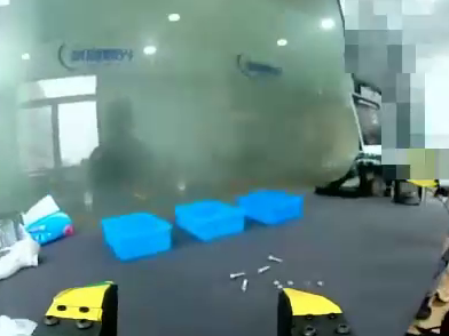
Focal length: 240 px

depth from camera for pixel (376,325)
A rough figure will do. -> 0.19 metres
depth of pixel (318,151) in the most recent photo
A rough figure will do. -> 1.15 metres
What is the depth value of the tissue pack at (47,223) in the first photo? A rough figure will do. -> 0.48 metres
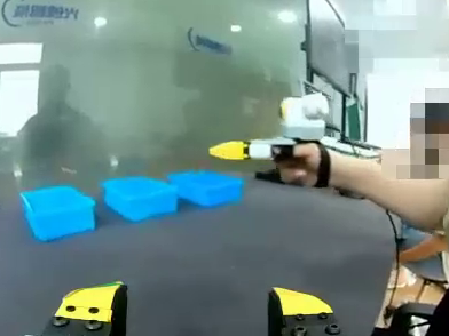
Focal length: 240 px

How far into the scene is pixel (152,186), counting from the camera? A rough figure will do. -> 0.55 metres
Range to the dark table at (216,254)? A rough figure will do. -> 0.34 metres
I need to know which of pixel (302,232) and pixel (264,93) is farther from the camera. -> Pixel (264,93)
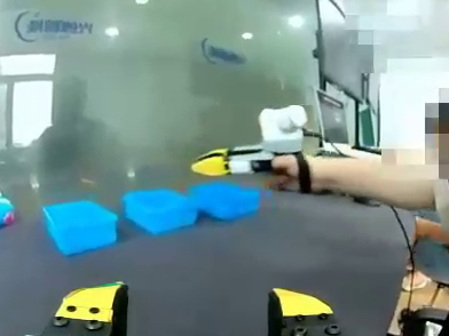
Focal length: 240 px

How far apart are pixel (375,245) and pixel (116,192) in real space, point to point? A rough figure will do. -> 0.69 metres
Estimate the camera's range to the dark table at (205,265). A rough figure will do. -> 0.34 metres
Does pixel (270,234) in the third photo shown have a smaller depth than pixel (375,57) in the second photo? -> Yep
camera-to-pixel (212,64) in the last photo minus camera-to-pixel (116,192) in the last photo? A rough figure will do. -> 0.19 metres
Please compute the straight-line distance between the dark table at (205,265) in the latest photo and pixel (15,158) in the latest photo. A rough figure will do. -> 0.55 metres
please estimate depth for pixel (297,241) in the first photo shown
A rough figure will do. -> 0.47 metres
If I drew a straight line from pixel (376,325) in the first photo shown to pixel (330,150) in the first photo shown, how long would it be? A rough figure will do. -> 1.13 metres
